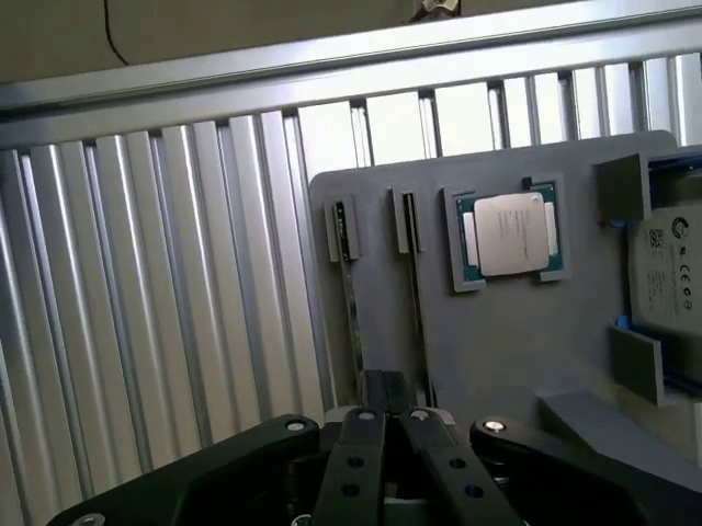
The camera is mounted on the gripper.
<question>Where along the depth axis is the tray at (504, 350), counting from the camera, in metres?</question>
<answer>0.249</answer>
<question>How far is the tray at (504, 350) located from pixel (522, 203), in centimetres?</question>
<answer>8.5</answer>
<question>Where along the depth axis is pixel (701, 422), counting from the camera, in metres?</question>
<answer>0.260</answer>
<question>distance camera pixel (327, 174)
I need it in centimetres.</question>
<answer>24.7</answer>
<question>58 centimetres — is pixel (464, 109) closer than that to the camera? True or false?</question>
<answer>True.</answer>
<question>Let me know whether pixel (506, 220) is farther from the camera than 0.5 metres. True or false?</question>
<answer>False.</answer>
